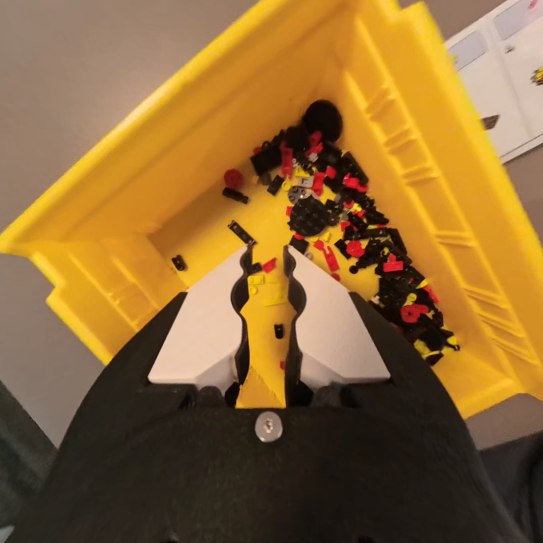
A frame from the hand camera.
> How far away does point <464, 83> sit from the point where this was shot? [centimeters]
Approx. 17 centimetres
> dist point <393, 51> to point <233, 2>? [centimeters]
Approx. 15 centimetres
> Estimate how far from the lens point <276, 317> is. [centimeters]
Approx. 22 centimetres
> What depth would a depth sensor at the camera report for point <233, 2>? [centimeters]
Approx. 17 centimetres
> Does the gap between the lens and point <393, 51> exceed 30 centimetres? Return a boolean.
False
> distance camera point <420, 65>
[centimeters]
Approx. 10 centimetres
